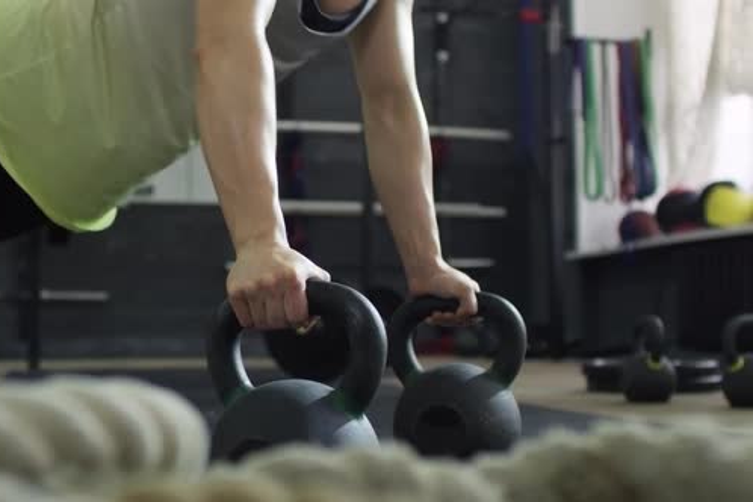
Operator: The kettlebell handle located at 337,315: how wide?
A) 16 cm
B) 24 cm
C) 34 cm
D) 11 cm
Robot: A) 16 cm
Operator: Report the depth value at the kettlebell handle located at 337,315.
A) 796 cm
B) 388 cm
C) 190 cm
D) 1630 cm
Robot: C) 190 cm
